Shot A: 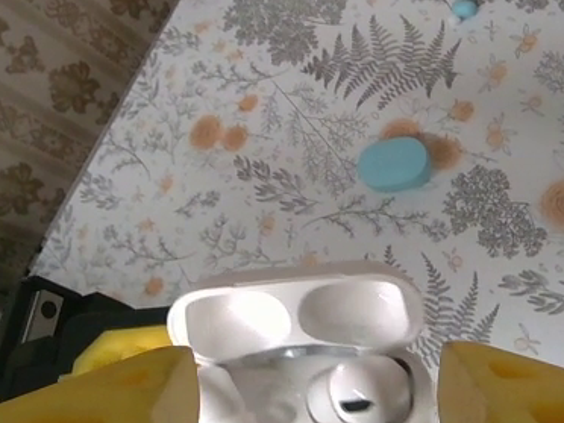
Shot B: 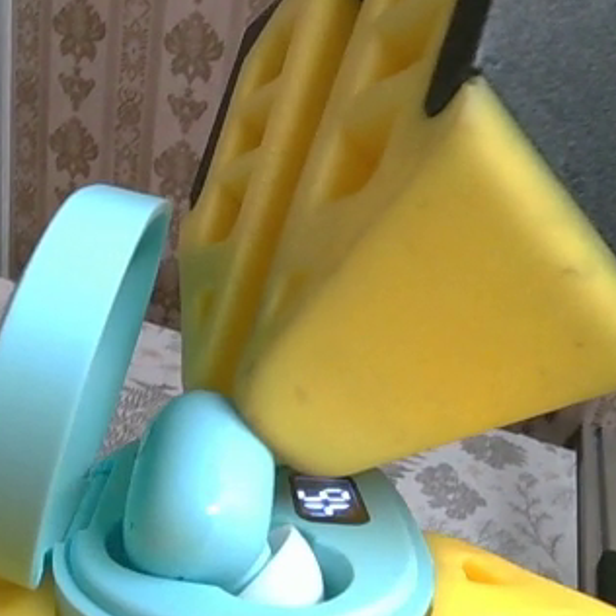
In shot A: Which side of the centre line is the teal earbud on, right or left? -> right
